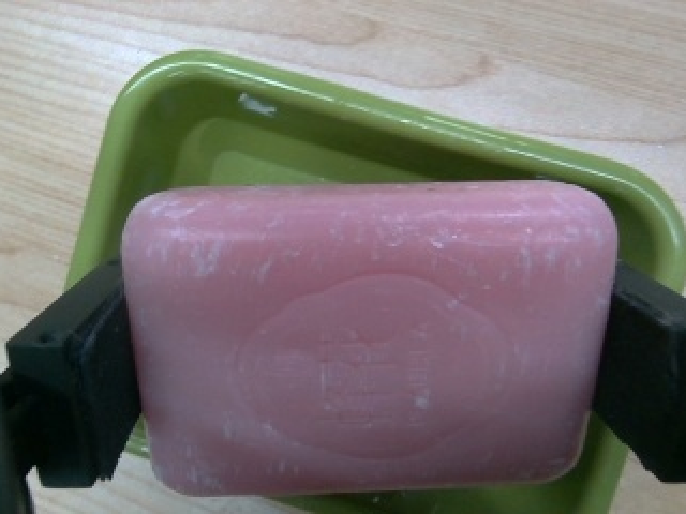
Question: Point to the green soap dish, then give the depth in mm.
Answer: (393, 118), 90 millimetres

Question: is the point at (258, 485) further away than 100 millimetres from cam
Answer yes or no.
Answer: No.

